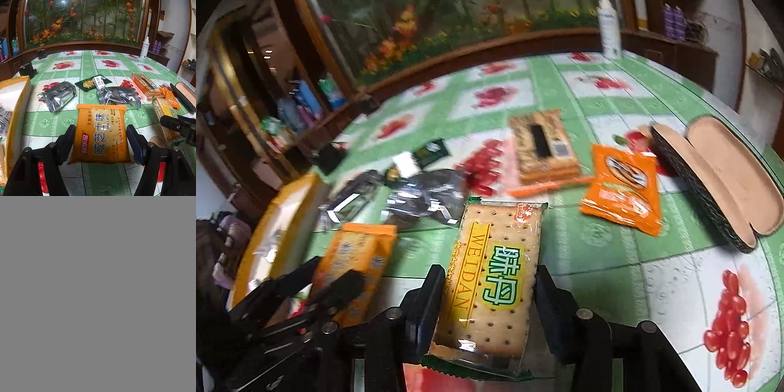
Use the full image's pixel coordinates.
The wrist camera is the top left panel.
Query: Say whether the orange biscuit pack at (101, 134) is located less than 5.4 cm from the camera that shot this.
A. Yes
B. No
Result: B. No
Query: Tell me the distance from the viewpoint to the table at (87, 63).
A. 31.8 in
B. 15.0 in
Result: B. 15.0 in
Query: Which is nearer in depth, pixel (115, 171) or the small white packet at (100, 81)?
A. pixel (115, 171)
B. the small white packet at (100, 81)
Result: A. pixel (115, 171)
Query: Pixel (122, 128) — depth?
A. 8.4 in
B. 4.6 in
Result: B. 4.6 in
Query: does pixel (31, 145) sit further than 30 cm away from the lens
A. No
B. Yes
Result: A. No
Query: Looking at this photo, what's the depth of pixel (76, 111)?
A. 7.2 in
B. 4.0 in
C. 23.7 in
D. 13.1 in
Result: A. 7.2 in
